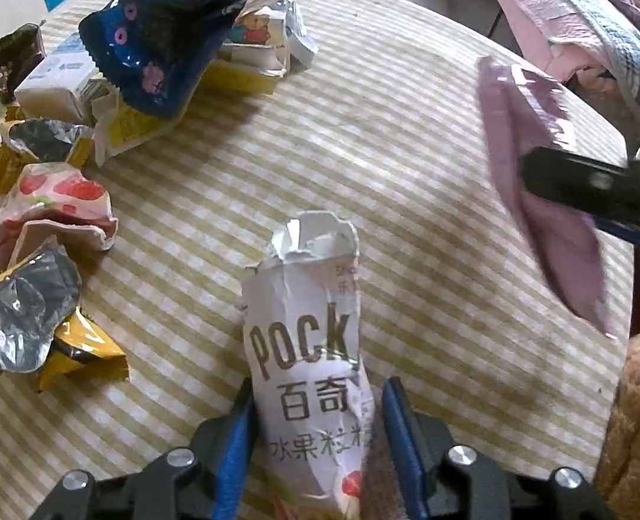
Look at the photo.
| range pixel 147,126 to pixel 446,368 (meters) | 0.177 |
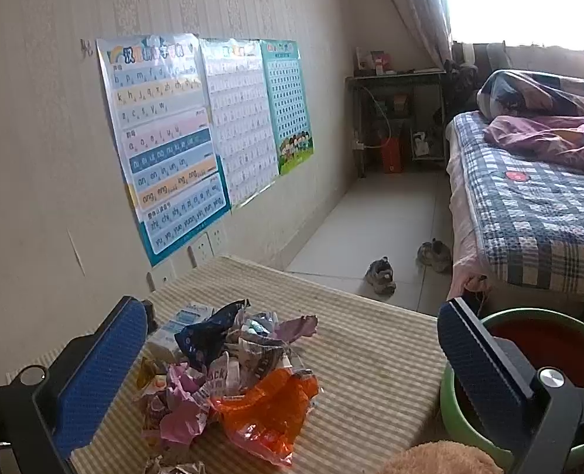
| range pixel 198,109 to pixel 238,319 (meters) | 0.786 |
